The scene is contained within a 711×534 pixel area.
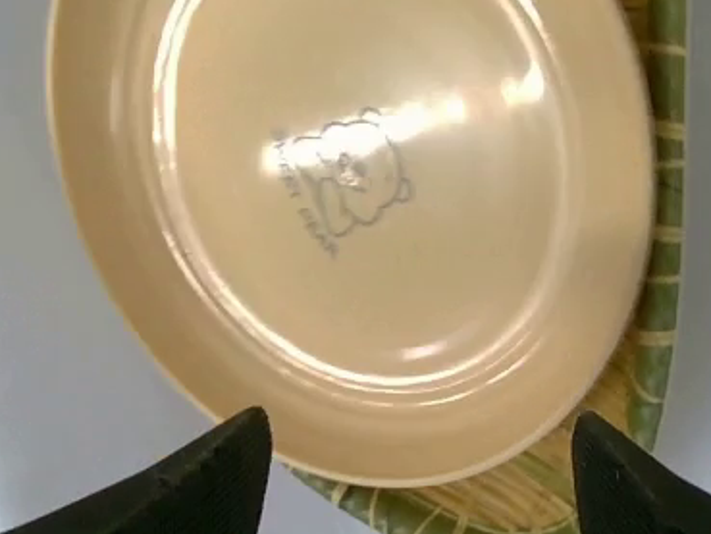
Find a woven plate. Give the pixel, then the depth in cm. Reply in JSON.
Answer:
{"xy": [634, 371], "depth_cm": 18.4}

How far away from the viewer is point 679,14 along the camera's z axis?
16.4cm

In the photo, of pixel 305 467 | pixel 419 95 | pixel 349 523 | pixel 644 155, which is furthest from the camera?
pixel 349 523

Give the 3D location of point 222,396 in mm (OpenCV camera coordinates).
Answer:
(-46, 45, 269)

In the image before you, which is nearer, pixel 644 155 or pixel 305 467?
pixel 644 155

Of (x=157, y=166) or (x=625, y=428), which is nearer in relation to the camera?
(x=625, y=428)

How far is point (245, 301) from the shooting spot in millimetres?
274

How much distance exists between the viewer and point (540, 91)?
7.41 inches

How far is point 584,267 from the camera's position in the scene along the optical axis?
0.186 m

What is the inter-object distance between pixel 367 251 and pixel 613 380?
0.286 feet

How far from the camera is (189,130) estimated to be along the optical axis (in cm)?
26.4

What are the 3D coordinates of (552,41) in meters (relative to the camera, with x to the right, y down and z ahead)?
(0.048, -0.055, 0.183)

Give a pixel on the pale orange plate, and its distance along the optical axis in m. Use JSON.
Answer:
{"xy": [357, 180], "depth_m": 0.237}

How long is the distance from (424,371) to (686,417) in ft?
0.264

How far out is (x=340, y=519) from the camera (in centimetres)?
31.4

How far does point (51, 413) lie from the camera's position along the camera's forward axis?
25.8 cm

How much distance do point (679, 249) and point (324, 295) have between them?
120mm

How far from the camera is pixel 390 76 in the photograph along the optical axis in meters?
0.223

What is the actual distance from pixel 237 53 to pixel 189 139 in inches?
1.40
